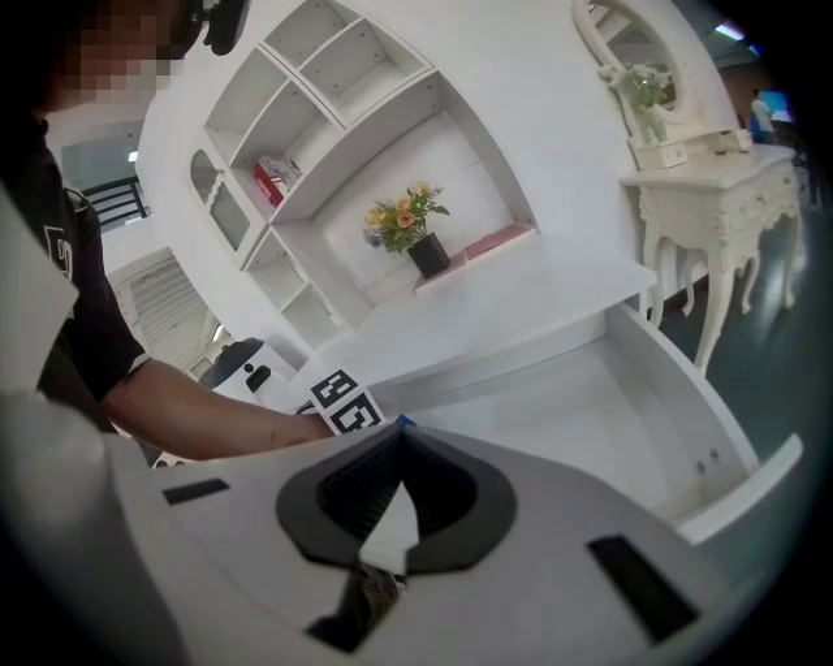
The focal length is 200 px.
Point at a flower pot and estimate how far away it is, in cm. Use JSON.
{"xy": [430, 255], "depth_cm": 59.1}
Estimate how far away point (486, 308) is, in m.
0.328
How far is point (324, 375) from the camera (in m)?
0.572
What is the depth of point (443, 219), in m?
0.674
